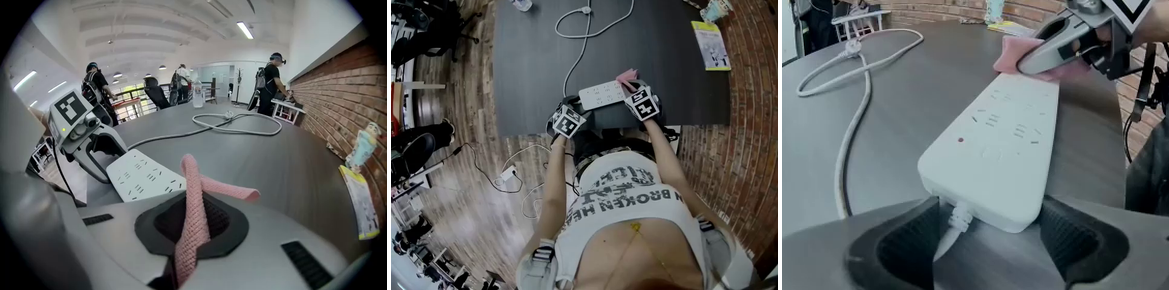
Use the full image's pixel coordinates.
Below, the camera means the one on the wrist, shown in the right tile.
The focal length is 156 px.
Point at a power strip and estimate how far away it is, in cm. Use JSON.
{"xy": [995, 144], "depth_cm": 11.6}
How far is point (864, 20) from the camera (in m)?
1.29
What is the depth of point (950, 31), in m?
0.52
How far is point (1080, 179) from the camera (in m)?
0.13
